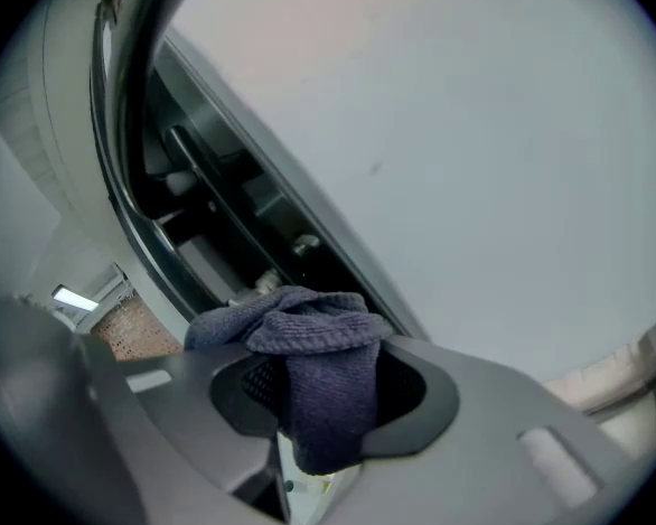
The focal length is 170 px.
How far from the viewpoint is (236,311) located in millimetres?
76

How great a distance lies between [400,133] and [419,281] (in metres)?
0.081

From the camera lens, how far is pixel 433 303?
0.325ft

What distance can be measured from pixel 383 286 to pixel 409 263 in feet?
0.074

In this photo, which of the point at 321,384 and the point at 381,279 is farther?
the point at 381,279

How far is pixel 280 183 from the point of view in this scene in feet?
0.270

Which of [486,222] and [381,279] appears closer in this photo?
[486,222]

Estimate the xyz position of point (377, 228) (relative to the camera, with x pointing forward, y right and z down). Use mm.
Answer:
(87, 27, -18)

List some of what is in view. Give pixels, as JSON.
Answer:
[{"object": "dark blue cloth", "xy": [314, 343]}]

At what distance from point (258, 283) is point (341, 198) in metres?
0.080

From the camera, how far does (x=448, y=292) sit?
9.0 cm

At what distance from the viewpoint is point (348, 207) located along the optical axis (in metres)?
0.086

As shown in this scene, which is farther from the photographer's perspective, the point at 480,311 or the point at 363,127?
the point at 480,311

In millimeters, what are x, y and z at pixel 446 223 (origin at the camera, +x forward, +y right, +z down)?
(69, 57, -18)

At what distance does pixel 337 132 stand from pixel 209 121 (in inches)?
3.31

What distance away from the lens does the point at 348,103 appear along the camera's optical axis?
5.6cm

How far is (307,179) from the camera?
0.086 meters

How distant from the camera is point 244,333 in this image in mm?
78
